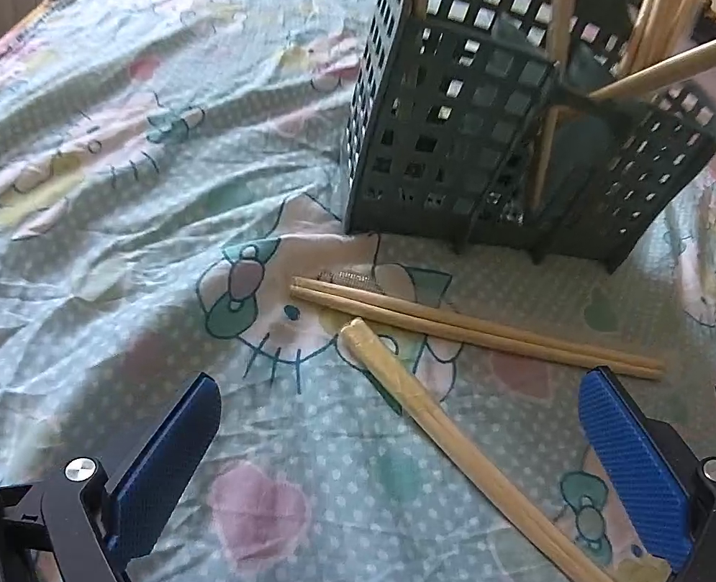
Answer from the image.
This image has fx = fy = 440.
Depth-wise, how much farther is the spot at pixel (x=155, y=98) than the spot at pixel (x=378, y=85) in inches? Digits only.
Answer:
3.5
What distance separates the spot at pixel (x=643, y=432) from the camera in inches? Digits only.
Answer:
3.1
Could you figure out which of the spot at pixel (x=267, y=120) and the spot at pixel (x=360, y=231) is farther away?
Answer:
spot at pixel (x=267, y=120)
